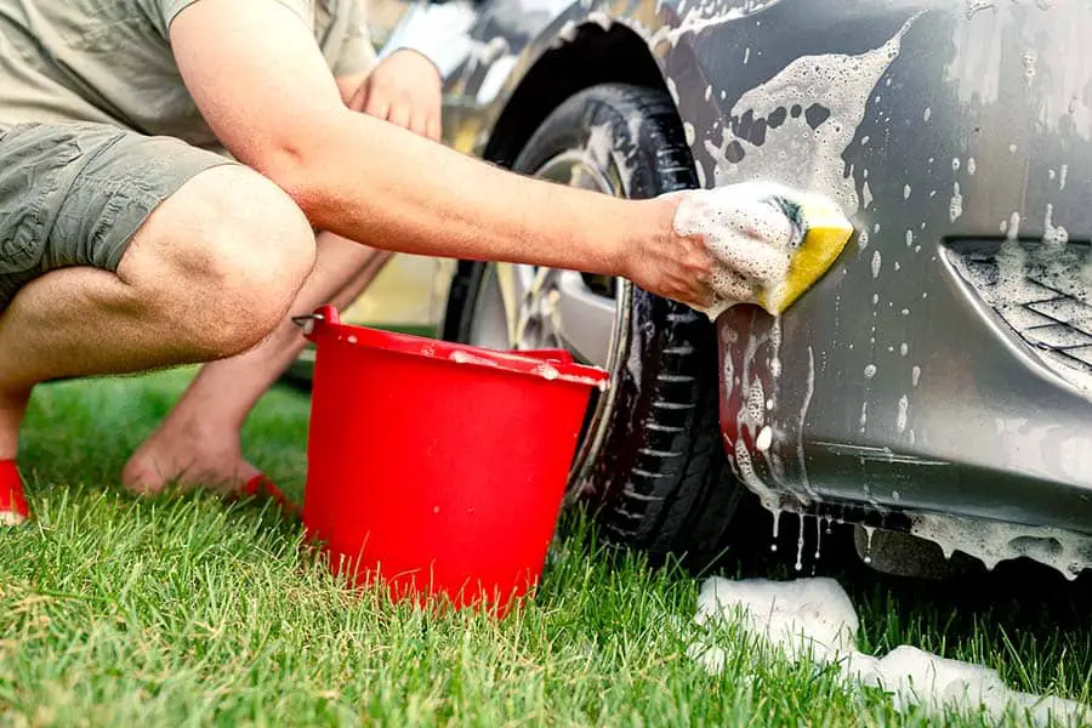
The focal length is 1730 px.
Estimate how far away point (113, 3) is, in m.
1.948
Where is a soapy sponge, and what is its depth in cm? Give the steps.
Position in the image: (763, 242)
Opposite edges: (676, 231), (841, 250)
Size in pixels = √((841 - 676)² + (250 - 231)²) = 166 px
Real size ≈ 16.4 cm
Distance = focal length · real size / size in pixels = 1730 · 16.4 / 166 = 170.9 cm
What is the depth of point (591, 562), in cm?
196.8
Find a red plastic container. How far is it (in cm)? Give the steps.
Position in the image: (439, 460)
Opposite edges: (306, 334), (551, 538)
Size in pixels = √((551 - 306)² + (538 - 334)²) = 319 px
Real size ≈ 33.2 cm
Distance = focal length · real size / size in pixels = 1730 · 33.2 / 319 = 180.1 cm
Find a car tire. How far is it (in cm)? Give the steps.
Position in the image: (655, 357)
Opposite edges: (597, 87), (688, 564)
Size in pixels = √((688 - 597)² + (564 - 87)²) = 486 px
Real size ≈ 54.3 cm
Distance = focal length · real size / size in pixels = 1730 · 54.3 / 486 = 193.3 cm
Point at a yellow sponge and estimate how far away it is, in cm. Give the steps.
Position in the image: (809, 246)
Opposite edges: (780, 313), (826, 199)
Size in pixels = √((826 - 780)² + (313 - 199)²) = 123 px
Real size ≈ 11.8 cm
Distance = focal length · real size / size in pixels = 1730 · 11.8 / 123 = 166.0 cm
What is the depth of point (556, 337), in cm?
218.4
